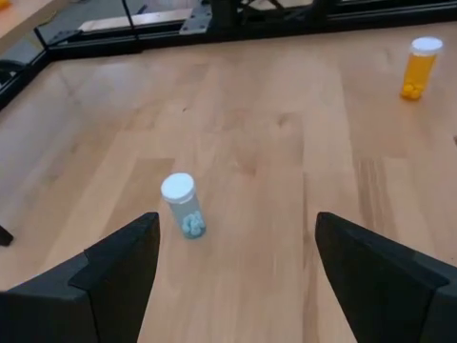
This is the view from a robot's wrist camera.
Q: Give the horizontal offset in the image from the fingertips to the orange bottle at column 427, row 46.
A: right by 20.7 cm
Q: distance left right from fingers to the slim pale blue bottle at column 179, row 190?
A: left by 3.3 cm
Q: How far ahead of the fingertips, along the approach axis, is the orange bottle at column 427, row 46?
A: approximately 23.3 cm
